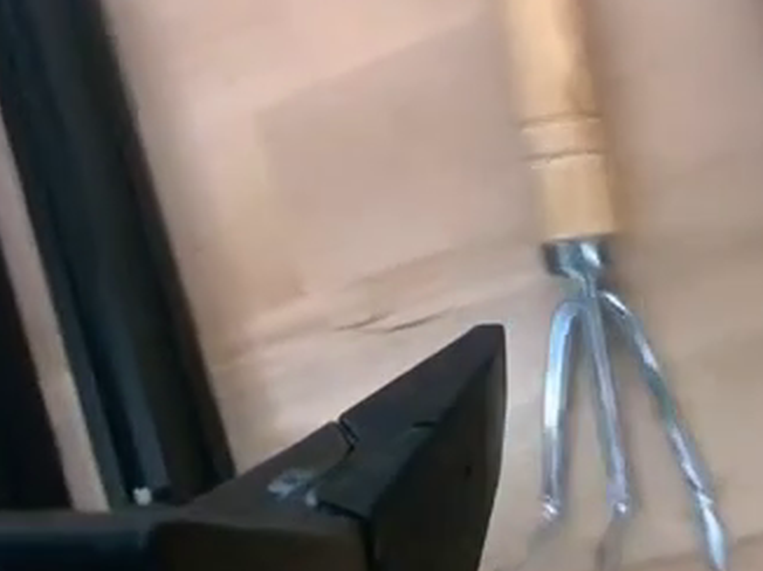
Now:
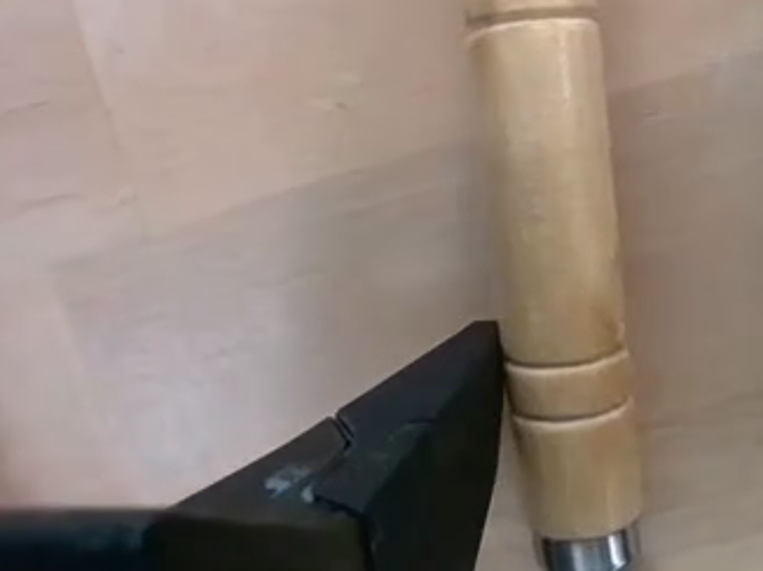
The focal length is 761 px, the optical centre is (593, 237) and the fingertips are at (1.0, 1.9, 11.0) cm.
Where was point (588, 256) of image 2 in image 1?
[560, 53]
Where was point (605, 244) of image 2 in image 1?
[571, 44]
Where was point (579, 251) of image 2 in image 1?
[554, 50]
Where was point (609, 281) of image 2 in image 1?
[575, 69]
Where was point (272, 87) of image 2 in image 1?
out of view
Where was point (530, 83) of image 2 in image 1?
out of view
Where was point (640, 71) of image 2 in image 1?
out of view
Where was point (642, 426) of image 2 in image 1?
[624, 187]
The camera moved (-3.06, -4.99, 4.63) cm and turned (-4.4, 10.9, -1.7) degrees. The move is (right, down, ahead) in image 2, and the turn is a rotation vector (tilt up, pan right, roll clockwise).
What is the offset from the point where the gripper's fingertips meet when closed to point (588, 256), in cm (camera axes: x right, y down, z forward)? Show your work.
Same point in image 1: (560, 53)
Lens distortion: small
Corrected for the turn = (560, 53) rotated by (4.4, -10.9, 1.7) degrees = (416, -19)
Shift in y = -19 − 256 = -275 px
Pixels from centre = -19 − 237 = -256 px
Depth = (focal length × move down − pixels from centre × move ahead) / shift = (761 × (-4.99) − (-256) × 4.63) / (-275) = (-3797.39 − (-1185.28)) / (-275) = -2612.11 / (-275) = 9.5 cm
Right of the camera = (x − centre x) × depth / focal length = (588 − 593) × 9.5 / 761 = -0.1 cm
Down from the camera = (y − centre y) × depth / focal length = (256 − 237) × 9.5 / 761 = 0.2 cm
Offset = (right, down, depth) − fingertips = (-0.1, 0.2, 9.5) − (1.0, 1.9, 11.0) = (-1.1, -1.7, -1.5) cm
Between the fingers? no
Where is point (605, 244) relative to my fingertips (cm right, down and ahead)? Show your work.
Same point in image 1: (571, 44)
Lens distortion: small
Corrected for the turn = (571, 44) rotated by (4.4, -10.9, 1.7) degrees = (428, -28)
Shift in y = -28 − 244 = -272 px
Pixels from centre = -28 − 237 = -265 px
Depth = (focal length × move down − pixels from centre × move ahead) / shift = (761 × (-4.99) − (-265) × 4.63) / (-272) = (-3797.39 − (-1226.95)) / (-272) = -2570.44 / (-272) = 9.5 cm
Right of the camera = (x − centre x) × depth / focal length = (605 − 593) × 9.5 / 761 = 0.1 cm
Down from the camera = (y − centre y) × depth / focal length = (244 − 237) × 9.5 / 761 = 0.1 cm
Offset = (right, down, depth) − fingertips = (0.1, 0.1, 9.5) − (1.0, 1.9, 11.0) = (-0.9, -1.8, -1.5) cm
Between the fingers? no
